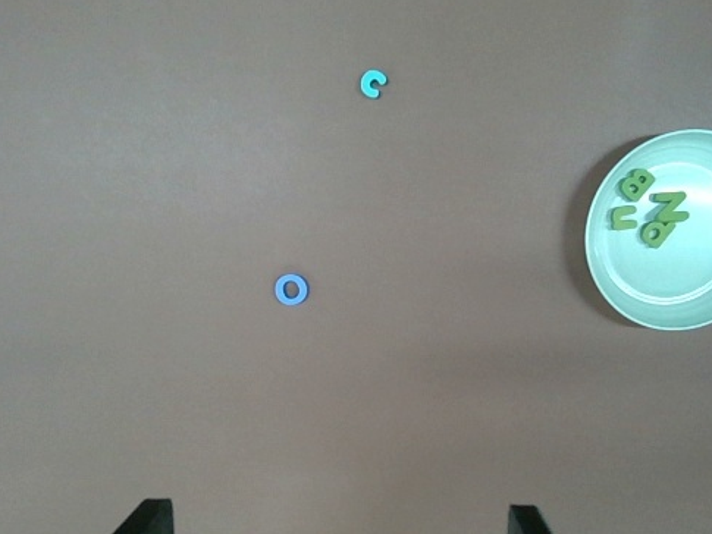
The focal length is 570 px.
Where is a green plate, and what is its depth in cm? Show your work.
Pixel: (684, 229)
Endpoints: (684, 131), (684, 329)
Span in the image = 329 - 131 = 198 px
Real span: about 19.6 cm
Distance from the camera = focal length * real span / span in the image = 570 * 19.6 / 198 = 56.4 cm
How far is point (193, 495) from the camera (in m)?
0.64
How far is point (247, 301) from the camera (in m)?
0.59
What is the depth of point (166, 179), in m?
0.57
